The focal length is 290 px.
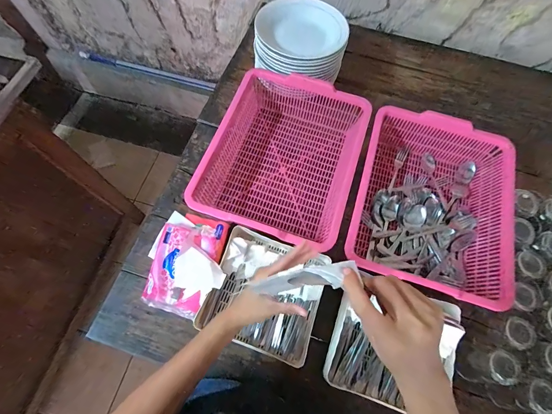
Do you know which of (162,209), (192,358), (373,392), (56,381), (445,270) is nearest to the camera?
(192,358)

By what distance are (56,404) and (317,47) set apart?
1462 mm

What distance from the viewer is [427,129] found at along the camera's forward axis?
2.214ft

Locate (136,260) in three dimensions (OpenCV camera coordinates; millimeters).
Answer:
(-300, 114, 621)

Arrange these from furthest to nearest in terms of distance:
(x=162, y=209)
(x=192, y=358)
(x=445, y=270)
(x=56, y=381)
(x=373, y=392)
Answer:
(x=56, y=381) → (x=162, y=209) → (x=445, y=270) → (x=373, y=392) → (x=192, y=358)

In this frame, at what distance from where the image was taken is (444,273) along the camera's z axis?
2.001 ft

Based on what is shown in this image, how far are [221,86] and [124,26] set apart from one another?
0.870m

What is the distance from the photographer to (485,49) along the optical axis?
0.905 metres

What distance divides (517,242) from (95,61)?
1.846 meters

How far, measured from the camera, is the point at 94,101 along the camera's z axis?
160.3 centimetres

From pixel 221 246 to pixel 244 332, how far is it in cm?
17.8

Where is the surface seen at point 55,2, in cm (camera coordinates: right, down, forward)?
(-96.0, -88.9, 126.0)

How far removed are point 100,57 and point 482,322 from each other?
72.88 inches

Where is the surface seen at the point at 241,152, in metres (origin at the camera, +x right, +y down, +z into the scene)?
(-0.087, -0.138, 0.727)

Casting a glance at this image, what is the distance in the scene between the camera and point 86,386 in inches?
43.58

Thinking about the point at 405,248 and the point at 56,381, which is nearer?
the point at 405,248

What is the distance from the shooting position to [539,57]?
0.871 metres

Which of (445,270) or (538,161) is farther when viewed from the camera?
(538,161)

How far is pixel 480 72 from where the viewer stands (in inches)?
34.20

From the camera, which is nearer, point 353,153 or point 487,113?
point 353,153

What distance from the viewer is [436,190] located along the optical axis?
27.42 inches

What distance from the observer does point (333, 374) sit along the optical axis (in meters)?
0.538

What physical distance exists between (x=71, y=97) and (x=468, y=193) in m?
1.863
